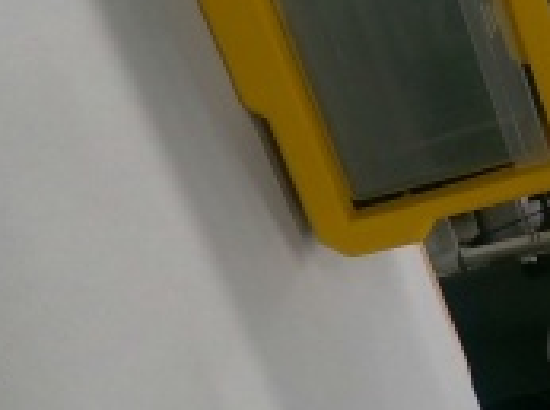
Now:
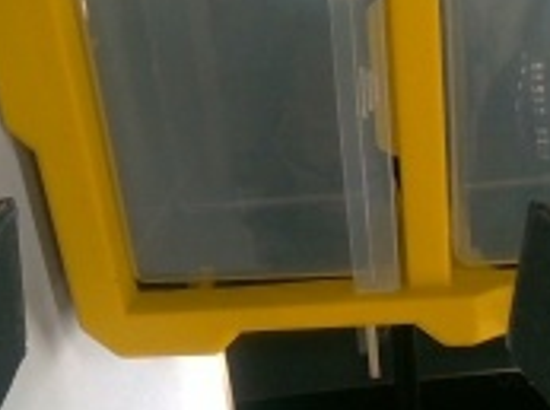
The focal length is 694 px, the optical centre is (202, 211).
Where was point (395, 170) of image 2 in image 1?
[527, 72]
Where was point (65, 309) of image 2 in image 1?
[305, 233]
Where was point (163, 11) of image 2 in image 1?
[337, 4]
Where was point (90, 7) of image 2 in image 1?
[287, 16]
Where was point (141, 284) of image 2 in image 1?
[357, 203]
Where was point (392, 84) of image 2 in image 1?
[511, 12]
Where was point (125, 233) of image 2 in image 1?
[338, 166]
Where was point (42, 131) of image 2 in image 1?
[269, 103]
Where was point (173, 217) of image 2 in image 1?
[370, 147]
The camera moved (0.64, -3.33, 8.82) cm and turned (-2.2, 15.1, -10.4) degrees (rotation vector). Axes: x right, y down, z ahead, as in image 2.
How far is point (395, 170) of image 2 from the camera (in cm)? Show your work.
Match in image 1: (527, 72)
Lens distortion: small
Corrected for the turn = (527, 72) rotated by (2.2, -15.1, 10.4) degrees = (346, 98)
Disparity in y = 98 − 170 = -72 px
Pixels from centre = 98 − 211 = -113 px
Depth = (focal length × move down − pixels from centre × move ahead) ÷ disparity = (694 × (-3.33) − (-113) × 8.82) ÷ (-72) = (-2311.02 − (-996.66)) ÷ (-72) = -1314.36 ÷ (-72) = 18.3 cm
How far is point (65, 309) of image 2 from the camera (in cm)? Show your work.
Match in image 1: (305, 233)
Lens distortion: small
Corrected for the turn = (305, 233) rotated by (2.2, -15.1, 10.4) degrees = (119, 208)
Disparity in y = 208 − 309 = -101 px
Pixels from centre = 208 − 211 = -3 px
Depth = (focal length × move down − pixels from centre × move ahead) ÷ disparity = (694 × (-3.33) − (-3) × 8.82) ÷ (-101) = (-2311.02 − (-26.46)) ÷ (-101) = -2284.56 ÷ (-101) = 22.6 cm
